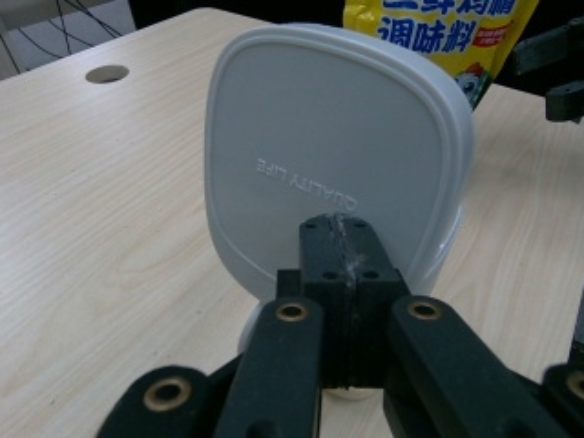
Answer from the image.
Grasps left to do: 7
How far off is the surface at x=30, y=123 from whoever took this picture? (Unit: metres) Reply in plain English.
It's about 0.396 meters away.
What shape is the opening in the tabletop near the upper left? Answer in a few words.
Round
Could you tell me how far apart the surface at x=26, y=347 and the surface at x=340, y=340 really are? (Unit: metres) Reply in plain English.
It's about 0.226 meters.
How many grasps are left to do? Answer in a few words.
7 grasps
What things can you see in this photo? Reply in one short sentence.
I can see a grey plastic lid in front of a dark gripper, a yellow packet with Chinese writing, some dark cables and a wooden tabletop.
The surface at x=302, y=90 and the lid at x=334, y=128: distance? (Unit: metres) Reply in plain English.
Somewhere around 0.013 meters.
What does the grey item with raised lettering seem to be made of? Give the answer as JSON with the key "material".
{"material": "plastic"}
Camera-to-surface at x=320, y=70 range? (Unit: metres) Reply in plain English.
0.095 meters, roughly.
